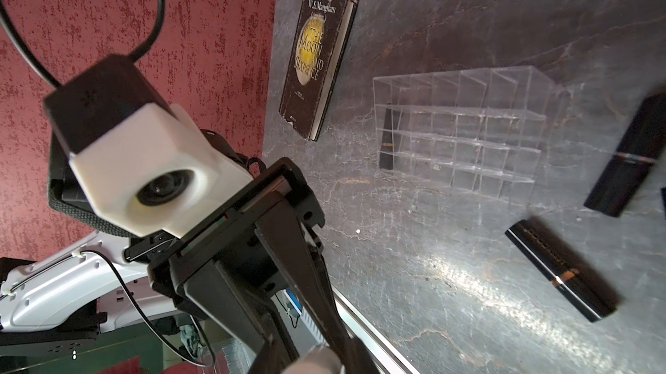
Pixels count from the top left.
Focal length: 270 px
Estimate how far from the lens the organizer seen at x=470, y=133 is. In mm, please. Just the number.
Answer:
278
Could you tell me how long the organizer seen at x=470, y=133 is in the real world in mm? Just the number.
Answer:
205
